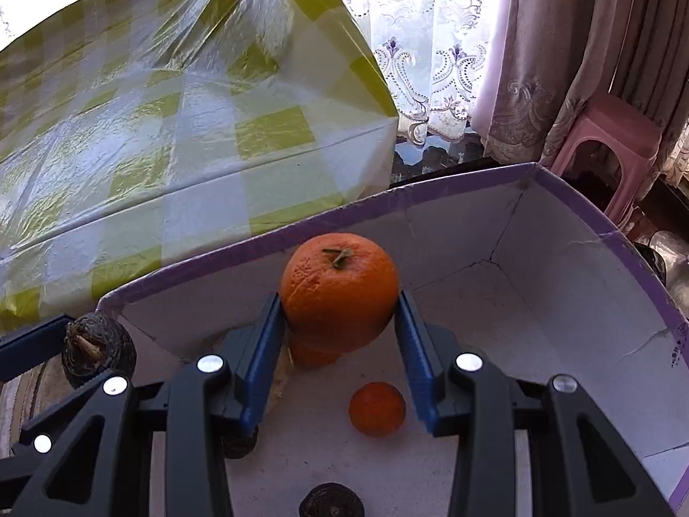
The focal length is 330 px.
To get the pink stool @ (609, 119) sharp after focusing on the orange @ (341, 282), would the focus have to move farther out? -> Yes
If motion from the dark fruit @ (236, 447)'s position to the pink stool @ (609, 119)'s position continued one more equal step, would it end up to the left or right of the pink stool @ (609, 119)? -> Right
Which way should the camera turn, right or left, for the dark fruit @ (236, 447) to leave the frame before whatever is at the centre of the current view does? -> Right
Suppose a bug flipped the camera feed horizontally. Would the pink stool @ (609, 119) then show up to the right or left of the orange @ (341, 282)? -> Left
